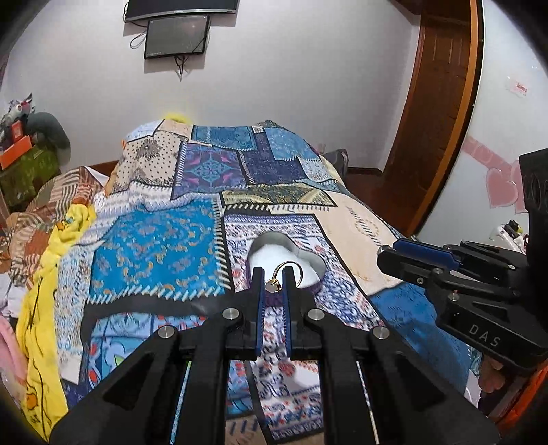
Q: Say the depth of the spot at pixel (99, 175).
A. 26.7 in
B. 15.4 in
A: A
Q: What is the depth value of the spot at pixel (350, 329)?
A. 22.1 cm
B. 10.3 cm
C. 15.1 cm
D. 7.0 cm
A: D
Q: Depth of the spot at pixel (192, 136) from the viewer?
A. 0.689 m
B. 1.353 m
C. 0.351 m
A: A
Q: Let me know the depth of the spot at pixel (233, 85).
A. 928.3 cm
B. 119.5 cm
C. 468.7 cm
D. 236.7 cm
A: B
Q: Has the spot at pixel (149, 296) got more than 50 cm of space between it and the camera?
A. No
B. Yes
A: A
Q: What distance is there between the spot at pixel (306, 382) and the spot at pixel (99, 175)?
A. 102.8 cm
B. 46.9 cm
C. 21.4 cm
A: A
